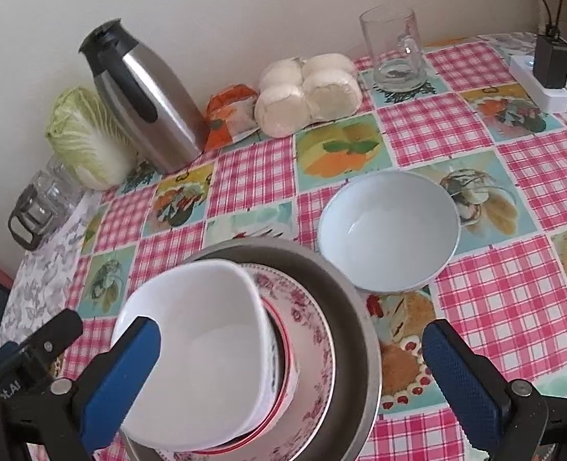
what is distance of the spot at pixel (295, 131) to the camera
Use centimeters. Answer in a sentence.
In this image, the depth of the spot at pixel (295, 131) is roughly 43.0 centimeters.

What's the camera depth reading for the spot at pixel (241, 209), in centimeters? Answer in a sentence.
The distance from the camera to the spot at pixel (241, 209) comes out to 38.8 centimeters.

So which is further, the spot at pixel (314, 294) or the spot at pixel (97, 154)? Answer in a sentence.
Of the pair the spot at pixel (314, 294) and the spot at pixel (97, 154), the one farther out is the spot at pixel (97, 154).

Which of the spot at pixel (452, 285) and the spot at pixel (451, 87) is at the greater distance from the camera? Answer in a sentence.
As for the spot at pixel (452, 285) and the spot at pixel (451, 87), the farther away is the spot at pixel (451, 87).

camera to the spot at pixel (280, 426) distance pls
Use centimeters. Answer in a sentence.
The distance between the lens and the spot at pixel (280, 426) is 19.9 centimeters.

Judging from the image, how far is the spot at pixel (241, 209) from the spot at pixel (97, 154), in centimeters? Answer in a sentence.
Measured in 3D, the distance from the spot at pixel (241, 209) to the spot at pixel (97, 154) is 31.7 centimeters.

